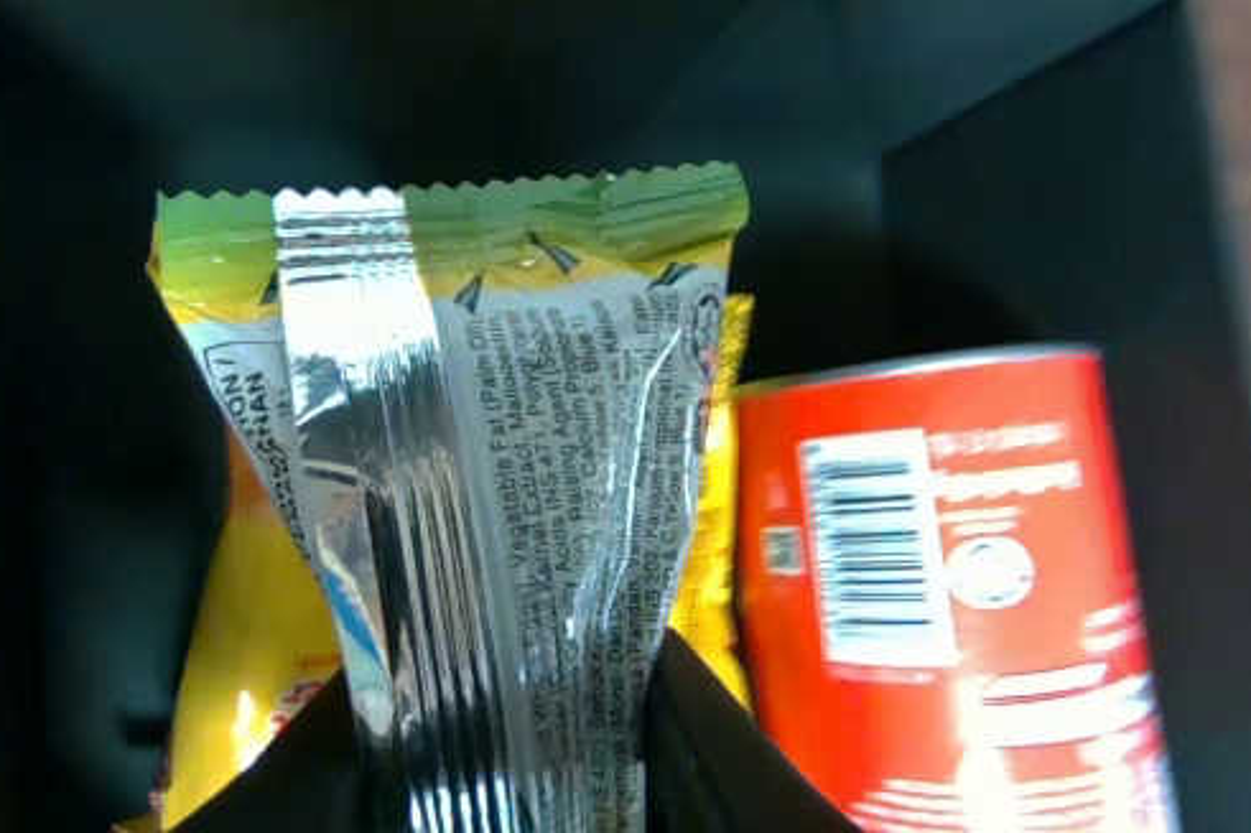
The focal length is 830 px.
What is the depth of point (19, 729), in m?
0.136
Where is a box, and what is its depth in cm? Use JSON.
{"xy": [931, 67], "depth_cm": 15.8}
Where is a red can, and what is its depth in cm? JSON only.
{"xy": [949, 653], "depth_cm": 12.4}
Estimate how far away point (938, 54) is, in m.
0.153
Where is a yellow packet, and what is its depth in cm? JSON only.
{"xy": [704, 605], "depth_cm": 13.9}
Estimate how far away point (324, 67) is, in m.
0.141
